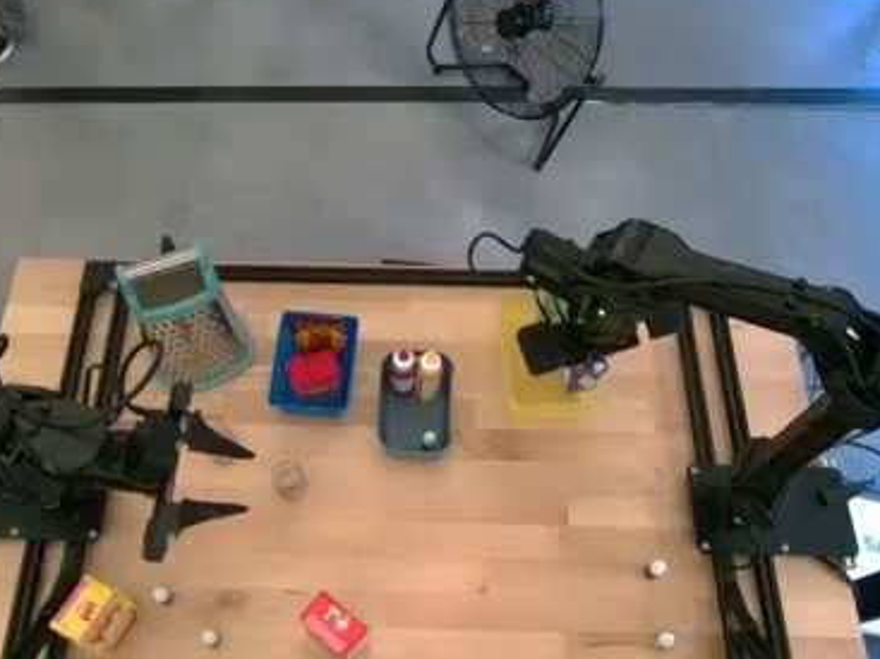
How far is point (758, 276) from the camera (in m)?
0.703
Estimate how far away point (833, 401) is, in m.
0.703
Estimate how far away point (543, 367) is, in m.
0.909
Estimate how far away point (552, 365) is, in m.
0.909
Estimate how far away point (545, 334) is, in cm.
91.5
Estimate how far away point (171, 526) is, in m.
0.734
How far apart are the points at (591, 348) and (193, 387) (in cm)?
45.6
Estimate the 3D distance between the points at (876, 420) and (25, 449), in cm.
77.8
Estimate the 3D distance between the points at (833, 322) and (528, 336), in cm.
33.5
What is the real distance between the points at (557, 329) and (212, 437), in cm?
44.0
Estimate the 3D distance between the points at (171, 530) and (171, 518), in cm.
1.2
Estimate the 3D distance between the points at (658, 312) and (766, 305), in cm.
22.2
